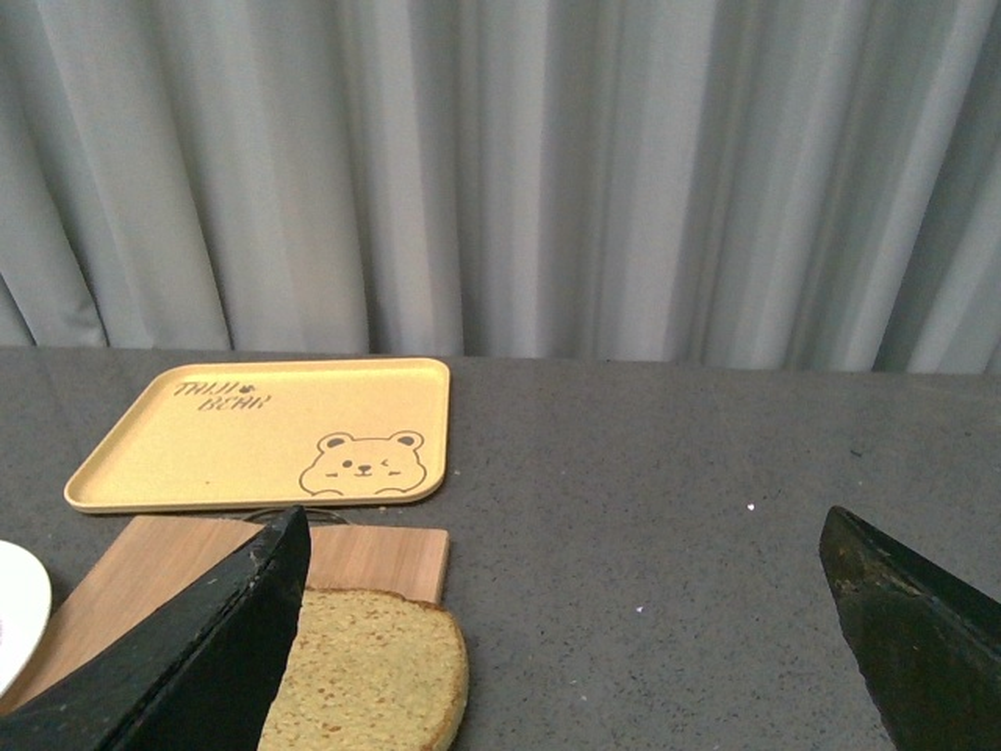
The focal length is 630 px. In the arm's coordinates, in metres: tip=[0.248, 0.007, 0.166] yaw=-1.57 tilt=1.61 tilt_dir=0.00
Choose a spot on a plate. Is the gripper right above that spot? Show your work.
Plate: pixel (25, 593)
Spot straight below the gripper: below the picture
Offset right in the picture ~ -0.321 m
Offset up in the picture ~ 0.208 m
Picture right, in the arm's axes = (cos(yaw), sin(yaw)) = (cos(-1.57), sin(-1.57)) = (0.001, -1.000)
Picture up, in the arm's axes = (-sin(yaw), cos(yaw)) = (1.000, 0.001)
Move = offset right * picture right + offset up * picture up = -0.321 * (0.001, -1.000) + 0.208 * (1.000, 0.001) = (0.208, 0.321) m
Goal = tip + move = (0.248, 0.007) + (0.208, 0.321) = (0.456, 0.328) m
Distance to move = sqrt(0.208**2 + 0.321**2) = 0.382 m
Lined up (within 0.02 m)? 0.382 >= 0.02, so no
